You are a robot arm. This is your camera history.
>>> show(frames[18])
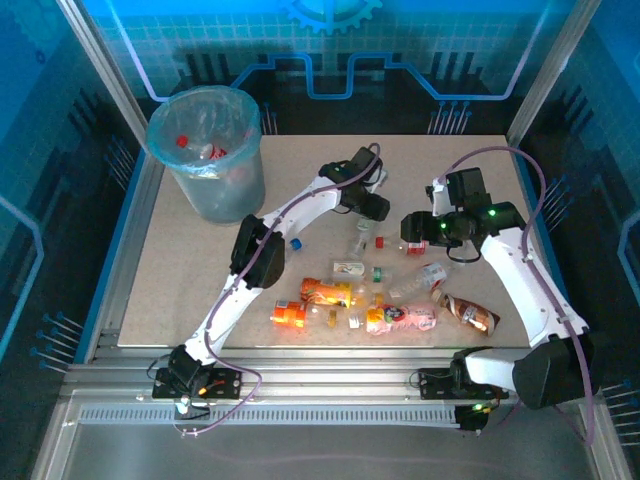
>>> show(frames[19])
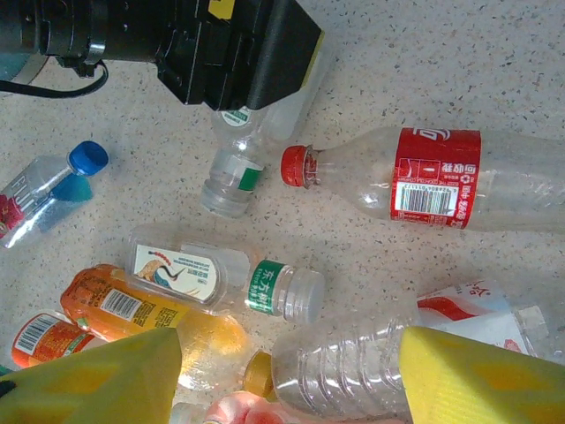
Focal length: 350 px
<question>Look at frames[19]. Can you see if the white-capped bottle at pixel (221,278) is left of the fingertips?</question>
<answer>Yep.</answer>
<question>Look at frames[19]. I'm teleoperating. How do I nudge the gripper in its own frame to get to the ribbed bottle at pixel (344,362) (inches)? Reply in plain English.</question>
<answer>Measured from the fingertips in the gripper frame, the ribbed bottle at pixel (344,362) lies 1.5 in to the right, 4.7 in down and 3.8 in forward.</answer>
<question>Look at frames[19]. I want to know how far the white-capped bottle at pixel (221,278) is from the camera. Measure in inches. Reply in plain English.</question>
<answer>The white-capped bottle at pixel (221,278) sits 10.0 in from the camera.</answer>
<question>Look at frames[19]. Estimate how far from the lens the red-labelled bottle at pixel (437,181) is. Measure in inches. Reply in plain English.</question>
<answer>The camera is separated from the red-labelled bottle at pixel (437,181) by 7.7 in.</answer>
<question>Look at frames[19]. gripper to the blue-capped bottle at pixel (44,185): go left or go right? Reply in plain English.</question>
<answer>Relative to the gripper, the blue-capped bottle at pixel (44,185) is on the left.</answer>
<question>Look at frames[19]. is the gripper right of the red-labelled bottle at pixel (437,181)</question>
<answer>Nope.</answer>
